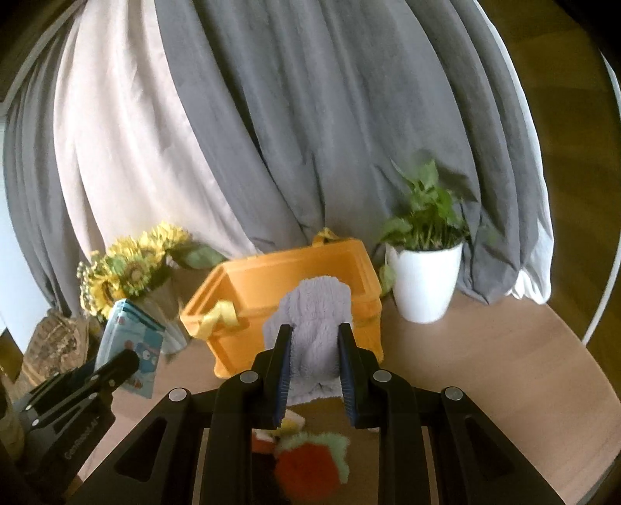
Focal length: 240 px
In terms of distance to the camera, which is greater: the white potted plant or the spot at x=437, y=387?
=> the white potted plant
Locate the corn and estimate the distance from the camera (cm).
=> I don't see any corn in this image.
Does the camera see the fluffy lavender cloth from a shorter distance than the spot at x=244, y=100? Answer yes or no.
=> yes
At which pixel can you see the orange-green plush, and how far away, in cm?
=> x=310, y=458, 19 cm
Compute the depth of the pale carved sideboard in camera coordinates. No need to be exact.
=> I can't tell, because I don't see any pale carved sideboard.
